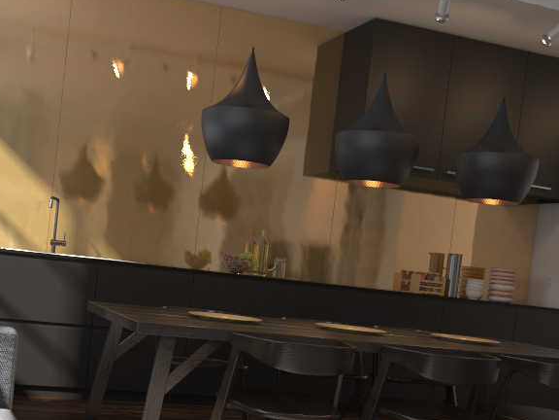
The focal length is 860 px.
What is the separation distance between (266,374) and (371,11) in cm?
261

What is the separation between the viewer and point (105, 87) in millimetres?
6028

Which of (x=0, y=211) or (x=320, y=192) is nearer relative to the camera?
(x=0, y=211)

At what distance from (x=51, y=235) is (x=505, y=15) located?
11.1ft

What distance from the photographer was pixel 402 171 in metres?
4.22

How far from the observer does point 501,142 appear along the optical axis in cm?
451

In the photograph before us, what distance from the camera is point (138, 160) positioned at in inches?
240

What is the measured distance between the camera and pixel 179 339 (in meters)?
5.46

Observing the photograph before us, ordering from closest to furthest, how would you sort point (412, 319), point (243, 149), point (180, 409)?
1. point (243, 149)
2. point (180, 409)
3. point (412, 319)

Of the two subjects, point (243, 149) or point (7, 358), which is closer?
point (7, 358)

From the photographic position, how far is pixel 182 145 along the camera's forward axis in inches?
246

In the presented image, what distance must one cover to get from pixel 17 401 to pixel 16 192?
1.54 m

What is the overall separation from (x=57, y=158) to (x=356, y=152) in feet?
8.35

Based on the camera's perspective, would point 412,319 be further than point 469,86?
No

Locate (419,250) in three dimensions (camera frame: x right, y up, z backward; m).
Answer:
(1.11, -0.33, -6.99)

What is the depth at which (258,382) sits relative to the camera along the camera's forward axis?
5.67m

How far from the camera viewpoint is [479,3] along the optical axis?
19.2ft

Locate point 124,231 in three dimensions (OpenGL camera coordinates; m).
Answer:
(-1.10, -0.15, -6.05)

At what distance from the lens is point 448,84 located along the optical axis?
6.55 m

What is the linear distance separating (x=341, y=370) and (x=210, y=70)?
138 inches

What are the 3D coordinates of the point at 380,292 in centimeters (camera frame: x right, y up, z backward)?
(70, -57, -604)

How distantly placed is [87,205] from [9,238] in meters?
0.59

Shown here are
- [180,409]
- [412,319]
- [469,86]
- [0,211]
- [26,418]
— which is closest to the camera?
[26,418]
